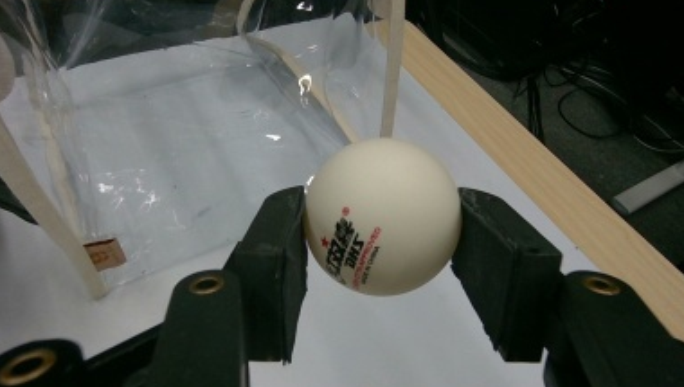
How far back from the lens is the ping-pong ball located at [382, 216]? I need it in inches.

2.8 in

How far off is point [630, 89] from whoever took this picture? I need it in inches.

60.2 in

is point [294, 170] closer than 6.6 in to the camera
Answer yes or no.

no

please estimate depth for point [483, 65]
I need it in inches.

62.3 in

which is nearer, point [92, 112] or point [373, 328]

point [373, 328]

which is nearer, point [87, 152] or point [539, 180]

point [87, 152]

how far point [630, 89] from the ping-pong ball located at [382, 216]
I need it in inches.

74.8 in

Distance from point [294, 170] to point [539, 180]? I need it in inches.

10.4 in

